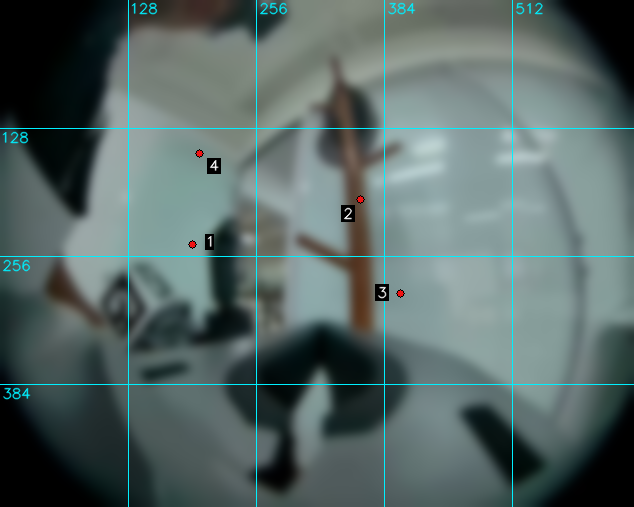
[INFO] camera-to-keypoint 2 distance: 19.9 cm
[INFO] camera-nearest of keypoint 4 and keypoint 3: keypoint 3
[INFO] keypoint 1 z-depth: 100.0 cm
